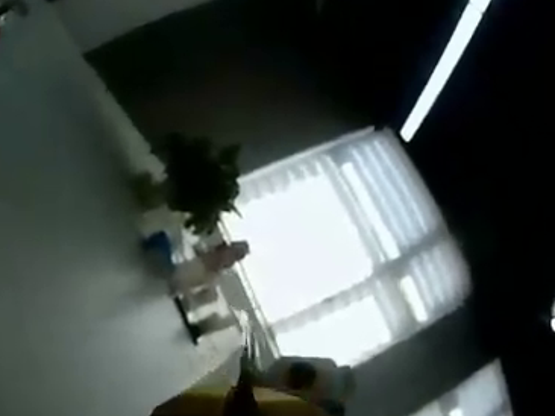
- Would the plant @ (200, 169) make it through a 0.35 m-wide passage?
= Yes
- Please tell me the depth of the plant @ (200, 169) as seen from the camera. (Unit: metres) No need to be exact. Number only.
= 1.06
